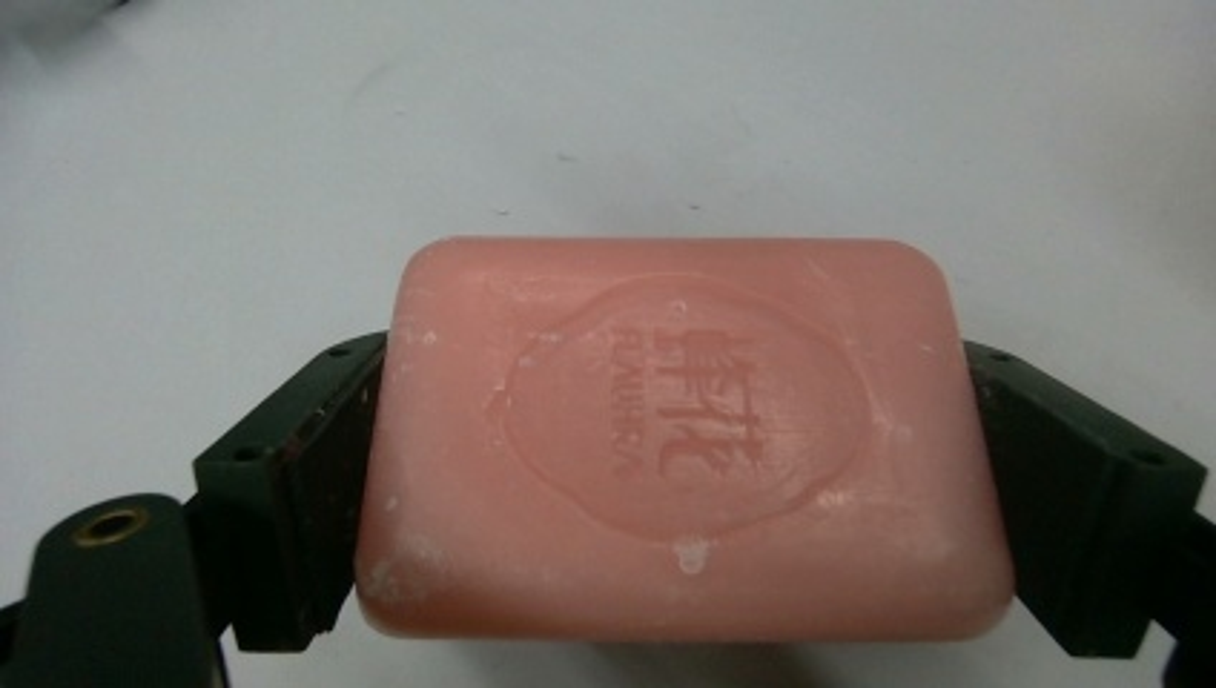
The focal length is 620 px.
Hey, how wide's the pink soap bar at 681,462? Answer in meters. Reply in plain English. To grasp the pink soap bar at 681,462, the gripper must open about 0.050 meters.
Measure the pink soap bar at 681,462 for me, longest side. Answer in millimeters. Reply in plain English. The length of the pink soap bar at 681,462 is about 76 millimeters.
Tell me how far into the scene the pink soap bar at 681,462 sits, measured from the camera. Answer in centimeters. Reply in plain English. Along the camera's viewing axis, the pink soap bar at 681,462 is 7.3 centimeters out.
